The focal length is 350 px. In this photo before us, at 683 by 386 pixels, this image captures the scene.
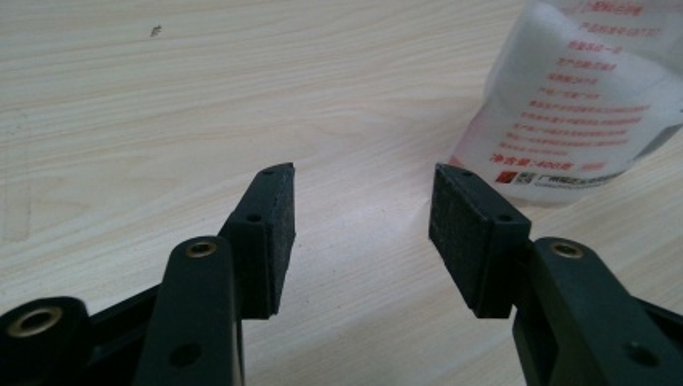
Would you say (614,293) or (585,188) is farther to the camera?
(585,188)

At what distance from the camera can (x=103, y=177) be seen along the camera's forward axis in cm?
17.5

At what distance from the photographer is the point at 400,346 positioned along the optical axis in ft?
0.466

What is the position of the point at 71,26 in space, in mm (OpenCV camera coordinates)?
(-191, -118, 246)

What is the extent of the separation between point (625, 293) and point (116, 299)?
0.164 metres

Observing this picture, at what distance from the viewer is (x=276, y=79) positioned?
0.235 meters

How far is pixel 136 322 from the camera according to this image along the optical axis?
67 mm

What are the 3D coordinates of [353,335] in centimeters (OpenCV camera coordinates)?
(0.5, 5.8, 14.3)

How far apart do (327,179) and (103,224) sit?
108 mm

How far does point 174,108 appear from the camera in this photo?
20.8 cm

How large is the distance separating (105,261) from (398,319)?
0.129m

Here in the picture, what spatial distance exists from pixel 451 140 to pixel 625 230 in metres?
0.105

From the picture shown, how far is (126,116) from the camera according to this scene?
20.1 cm

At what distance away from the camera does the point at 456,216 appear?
0.095 metres

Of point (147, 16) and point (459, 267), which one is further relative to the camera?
point (147, 16)

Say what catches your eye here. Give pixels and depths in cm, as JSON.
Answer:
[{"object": "pouch", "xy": [580, 97], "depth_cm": 12.8}]

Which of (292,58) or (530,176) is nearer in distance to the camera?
(530,176)

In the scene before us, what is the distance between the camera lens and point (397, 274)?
0.526ft
